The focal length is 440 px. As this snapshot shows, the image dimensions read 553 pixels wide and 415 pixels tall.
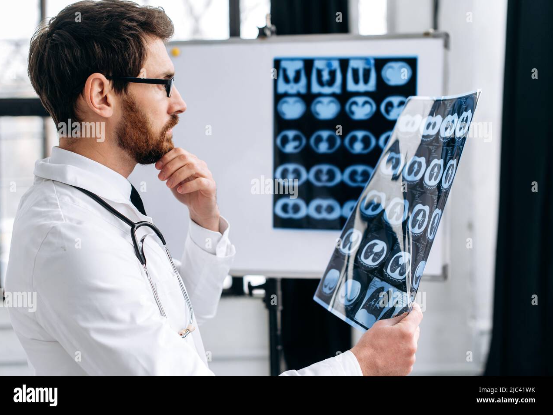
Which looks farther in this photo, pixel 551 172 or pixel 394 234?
pixel 551 172

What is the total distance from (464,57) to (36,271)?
1.93 m

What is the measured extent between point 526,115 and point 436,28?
566mm

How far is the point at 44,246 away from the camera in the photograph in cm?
70

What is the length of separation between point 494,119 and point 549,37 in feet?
1.36

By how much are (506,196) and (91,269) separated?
1.68m

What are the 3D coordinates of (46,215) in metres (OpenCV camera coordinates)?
(-0.39, 0.01, 0.74)

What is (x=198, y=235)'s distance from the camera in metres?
1.15

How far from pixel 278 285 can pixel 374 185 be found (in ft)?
3.01

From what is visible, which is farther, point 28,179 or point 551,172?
point 28,179

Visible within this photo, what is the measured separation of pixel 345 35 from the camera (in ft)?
5.30

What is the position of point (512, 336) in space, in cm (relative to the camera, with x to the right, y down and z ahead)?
(98, 54, 185)

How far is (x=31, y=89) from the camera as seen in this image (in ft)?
6.90

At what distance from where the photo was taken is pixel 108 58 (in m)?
0.90

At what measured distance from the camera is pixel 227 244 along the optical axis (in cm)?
117

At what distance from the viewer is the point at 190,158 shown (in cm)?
106

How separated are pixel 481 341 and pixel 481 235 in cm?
50

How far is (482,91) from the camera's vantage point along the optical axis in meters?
2.04

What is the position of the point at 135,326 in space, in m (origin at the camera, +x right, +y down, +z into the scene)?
(-0.22, 0.18, 0.69)

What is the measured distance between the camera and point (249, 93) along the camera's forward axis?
169 cm

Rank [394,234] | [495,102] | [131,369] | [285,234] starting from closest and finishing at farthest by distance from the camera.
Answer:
[131,369]
[394,234]
[285,234]
[495,102]

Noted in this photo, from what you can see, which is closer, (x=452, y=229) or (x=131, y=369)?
(x=131, y=369)

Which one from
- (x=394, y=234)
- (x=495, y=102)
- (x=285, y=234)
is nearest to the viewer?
(x=394, y=234)
